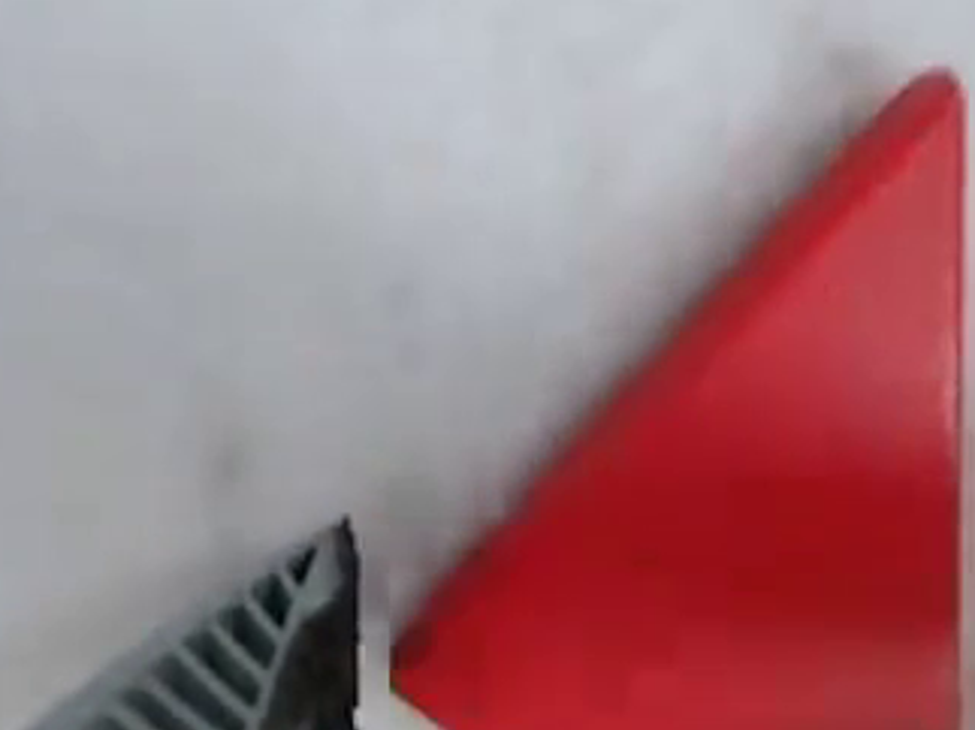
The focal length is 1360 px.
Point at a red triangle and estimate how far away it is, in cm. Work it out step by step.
Position in the image: (701, 647)
Edges: (466, 561), (958, 564)
Span in the image = √((958 − 466)² + (564 − 561)²) = 492 px
Physical span ≈ 4.2 cm
Depth = focal length × physical span ÷ span in the image = 1360 × 4.2 ÷ 492 = 11.6 cm
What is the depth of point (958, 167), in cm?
10.4
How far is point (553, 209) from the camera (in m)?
0.116
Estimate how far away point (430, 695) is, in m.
0.120
